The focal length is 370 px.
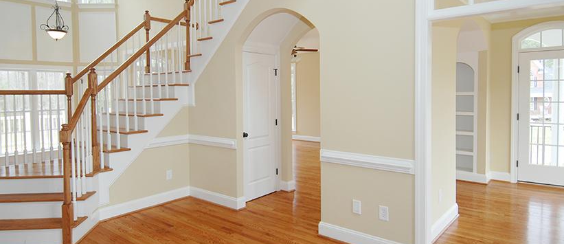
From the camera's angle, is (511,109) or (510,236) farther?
(511,109)

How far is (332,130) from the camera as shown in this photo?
376 centimetres

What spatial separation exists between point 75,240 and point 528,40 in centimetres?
680

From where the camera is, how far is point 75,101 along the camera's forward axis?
308 inches

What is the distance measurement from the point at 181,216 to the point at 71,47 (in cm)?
558

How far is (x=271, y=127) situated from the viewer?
540 centimetres

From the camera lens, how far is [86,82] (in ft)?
26.2

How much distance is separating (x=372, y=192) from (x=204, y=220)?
202cm

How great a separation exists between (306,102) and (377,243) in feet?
26.7

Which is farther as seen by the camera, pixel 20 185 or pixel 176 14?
pixel 176 14

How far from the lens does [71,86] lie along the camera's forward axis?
4.02m

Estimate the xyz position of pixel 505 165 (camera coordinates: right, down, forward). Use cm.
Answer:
(368, 71, 626)

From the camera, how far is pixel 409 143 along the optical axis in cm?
325

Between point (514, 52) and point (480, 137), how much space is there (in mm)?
1440

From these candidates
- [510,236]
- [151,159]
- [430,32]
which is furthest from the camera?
[151,159]

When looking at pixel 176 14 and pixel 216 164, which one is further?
pixel 176 14

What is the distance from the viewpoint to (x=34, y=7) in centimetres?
754

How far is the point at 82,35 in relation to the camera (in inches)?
319

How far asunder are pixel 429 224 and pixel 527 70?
4101 mm

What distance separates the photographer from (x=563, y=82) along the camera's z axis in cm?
570

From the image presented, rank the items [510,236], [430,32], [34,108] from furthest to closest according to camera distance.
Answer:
[34,108]
[510,236]
[430,32]

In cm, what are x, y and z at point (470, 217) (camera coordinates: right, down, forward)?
(222, 112, 444)

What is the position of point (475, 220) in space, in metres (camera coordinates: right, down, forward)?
(2.22, 1.13, 4.35)
